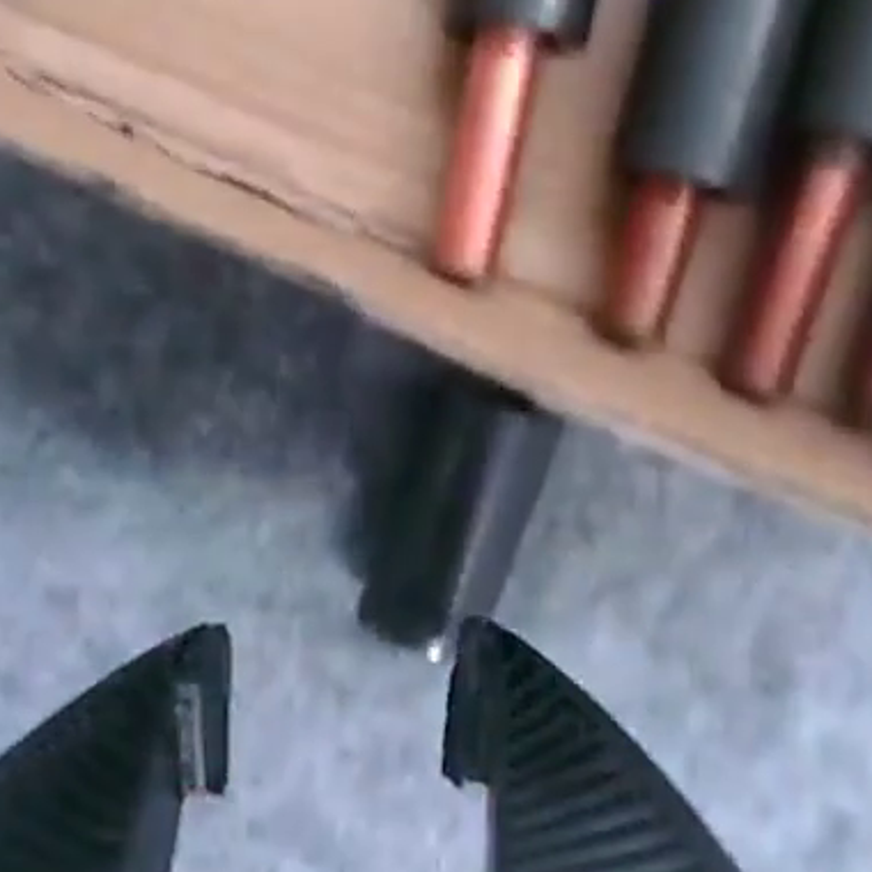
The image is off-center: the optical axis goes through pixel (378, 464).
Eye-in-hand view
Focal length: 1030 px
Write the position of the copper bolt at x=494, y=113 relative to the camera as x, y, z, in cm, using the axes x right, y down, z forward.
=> [1.6, -4.5, 13.3]
